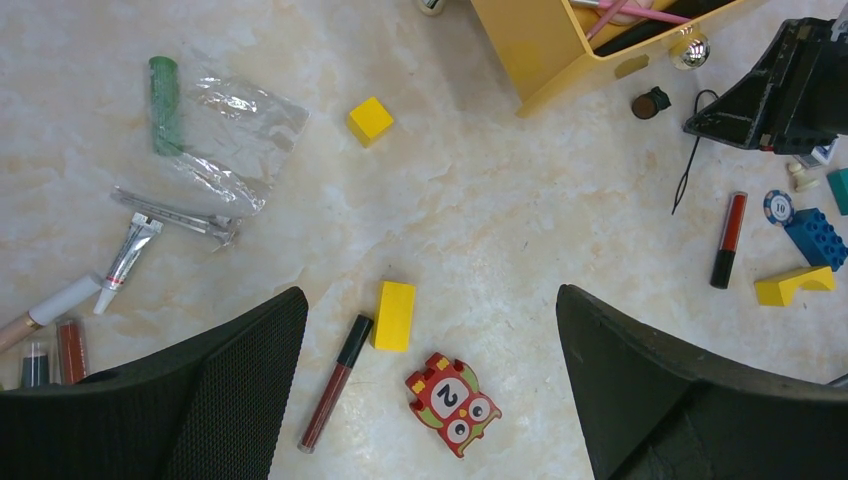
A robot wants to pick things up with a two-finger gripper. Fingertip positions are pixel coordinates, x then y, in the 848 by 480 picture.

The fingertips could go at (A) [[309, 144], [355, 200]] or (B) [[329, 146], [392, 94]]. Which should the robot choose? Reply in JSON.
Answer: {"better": "B", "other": "misses"}

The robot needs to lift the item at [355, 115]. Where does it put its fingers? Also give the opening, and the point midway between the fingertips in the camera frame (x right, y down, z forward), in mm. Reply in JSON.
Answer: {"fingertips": [[345, 143], [390, 110]], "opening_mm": 47, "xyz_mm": [-50, -91, 347]}

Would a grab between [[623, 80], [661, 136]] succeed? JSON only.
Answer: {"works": true}

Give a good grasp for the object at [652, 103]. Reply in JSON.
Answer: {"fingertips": [[636, 85], [658, 126]]}

